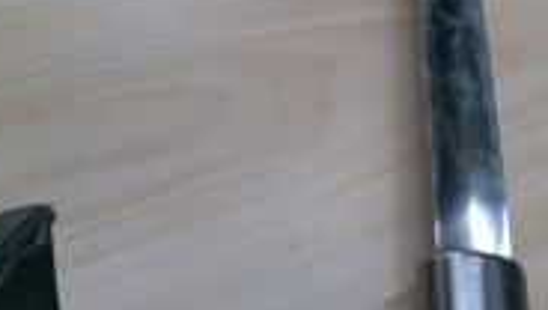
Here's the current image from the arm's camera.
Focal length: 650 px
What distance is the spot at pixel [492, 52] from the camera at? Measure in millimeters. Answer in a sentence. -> The photo places the spot at pixel [492, 52] at a depth of 181 millimeters.
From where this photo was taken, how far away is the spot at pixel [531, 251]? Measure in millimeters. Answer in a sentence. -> Seen from the camera, the spot at pixel [531, 251] lies at a depth of 149 millimeters.
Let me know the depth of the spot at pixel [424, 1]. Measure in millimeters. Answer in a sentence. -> The camera sees the spot at pixel [424, 1] at a depth of 180 millimeters.
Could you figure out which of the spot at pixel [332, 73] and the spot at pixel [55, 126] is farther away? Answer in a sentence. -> Of the spot at pixel [332, 73] and the spot at pixel [55, 126], the one with the larger depth is the spot at pixel [332, 73].
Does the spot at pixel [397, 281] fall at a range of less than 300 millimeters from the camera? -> yes
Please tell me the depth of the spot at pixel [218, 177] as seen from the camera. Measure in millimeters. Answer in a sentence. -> The z-distance from the camera to the spot at pixel [218, 177] is 145 millimeters.
